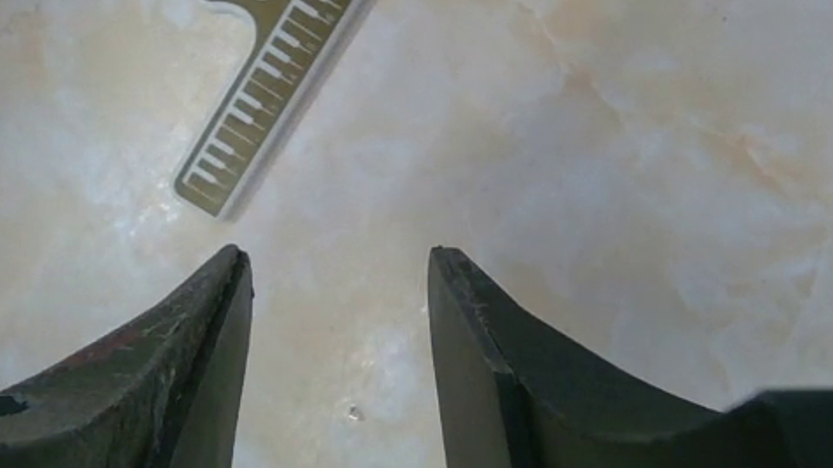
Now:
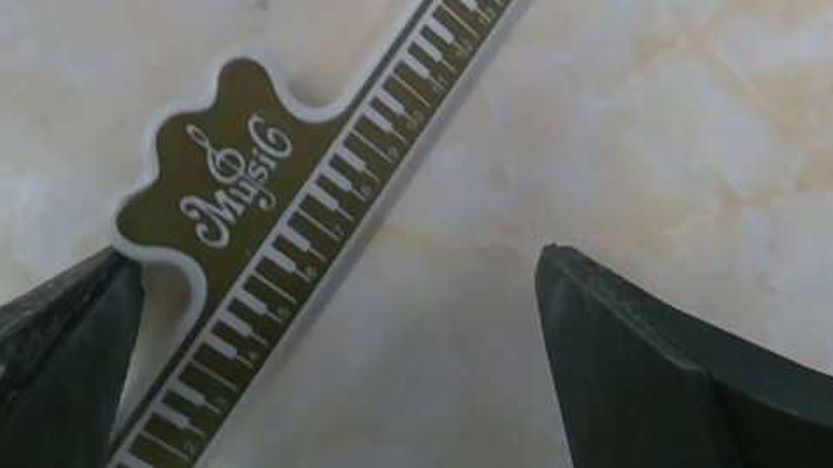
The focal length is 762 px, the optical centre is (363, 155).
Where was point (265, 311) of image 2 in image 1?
[297, 46]
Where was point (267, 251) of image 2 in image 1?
[296, 2]
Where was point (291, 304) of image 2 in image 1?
[315, 40]
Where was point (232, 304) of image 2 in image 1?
[275, 38]
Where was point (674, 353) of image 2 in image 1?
on the gripper
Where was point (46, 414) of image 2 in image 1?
on the gripper
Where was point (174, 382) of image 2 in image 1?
[250, 89]
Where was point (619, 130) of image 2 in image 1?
out of view
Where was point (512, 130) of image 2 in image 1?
out of view
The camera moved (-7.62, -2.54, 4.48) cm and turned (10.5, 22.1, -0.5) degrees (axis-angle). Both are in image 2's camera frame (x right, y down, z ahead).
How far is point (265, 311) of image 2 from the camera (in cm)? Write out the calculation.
In image 1: (297, 46)
Lens distortion: small
Corrected for the turn = (297, 46) rotated by (-10.5, -22.1, 0.5) degrees = (-24, 182)
Shift in x = -24 - 265 = -289 px
Pixels from centre = -24 - 363 = -387 px
Depth = (focal length · move right - pixels from centre · move ahead) / shift = (762 · (-7.62) - (-387) · 4.48) / (-289) = (-5806.44 - (-1733.76)) / (-289) = -4072.68 / (-289) = 14.1 cm
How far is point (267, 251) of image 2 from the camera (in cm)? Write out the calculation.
In image 1: (296, 2)
Lens distortion: small
Corrected for the turn = (296, 2) rotated by (-10.5, -22.1, 0.5) degrees = (-22, 134)
Shift in x = -22 - 267 = -289 px
Pixels from centre = -22 - 363 = -385 px
Depth = (focal length · move right - pixels from centre · move ahead) / shift = (762 · (-7.62) - (-385) · 4.48) / (-289) = (-5806.44 - (-1724.8)) / (-289) = -4081.64 / (-289) = 14.1 cm
